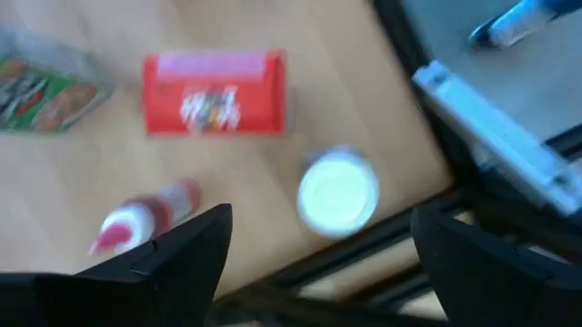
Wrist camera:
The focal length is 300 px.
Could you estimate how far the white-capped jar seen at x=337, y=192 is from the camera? 0.163 meters from the camera.
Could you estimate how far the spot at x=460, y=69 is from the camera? 0.265 meters from the camera.
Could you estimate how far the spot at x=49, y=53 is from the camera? 0.217 meters from the camera.
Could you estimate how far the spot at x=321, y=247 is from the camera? 0.282 meters from the camera.
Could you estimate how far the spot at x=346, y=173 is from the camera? 0.162 meters from the camera.
